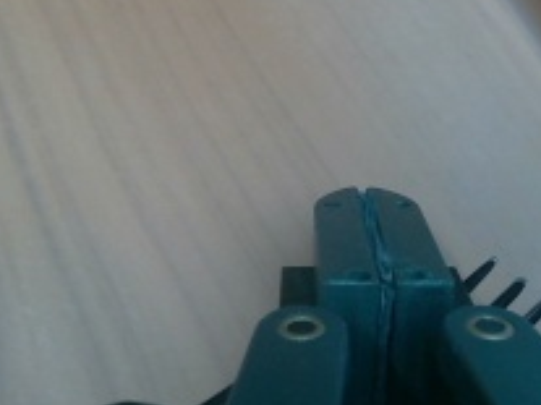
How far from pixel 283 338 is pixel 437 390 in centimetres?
2.2

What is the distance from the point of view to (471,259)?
0.112 meters

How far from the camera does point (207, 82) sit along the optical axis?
12.4 cm

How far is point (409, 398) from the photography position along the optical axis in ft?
0.248

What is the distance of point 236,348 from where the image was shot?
110 mm

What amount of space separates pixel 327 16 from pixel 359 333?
0.259 ft

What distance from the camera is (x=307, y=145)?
120 millimetres

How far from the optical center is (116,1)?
130mm

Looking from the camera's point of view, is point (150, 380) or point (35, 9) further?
point (35, 9)

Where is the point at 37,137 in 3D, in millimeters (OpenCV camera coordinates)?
(-48, -14, 122)

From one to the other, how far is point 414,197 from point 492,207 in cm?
1.6

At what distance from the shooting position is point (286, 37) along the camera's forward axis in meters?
0.126

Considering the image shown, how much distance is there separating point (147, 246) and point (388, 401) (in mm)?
59

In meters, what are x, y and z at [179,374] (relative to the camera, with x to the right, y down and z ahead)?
(-0.017, 0.033, 0.109)

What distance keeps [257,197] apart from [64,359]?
0.158 ft

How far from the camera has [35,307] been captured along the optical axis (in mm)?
113

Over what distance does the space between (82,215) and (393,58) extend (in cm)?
7.4

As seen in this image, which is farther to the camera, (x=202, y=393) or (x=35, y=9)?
(x=35, y=9)

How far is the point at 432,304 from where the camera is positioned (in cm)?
7.4

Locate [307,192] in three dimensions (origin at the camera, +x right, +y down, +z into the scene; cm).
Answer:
(0.8, -0.2, 11.7)
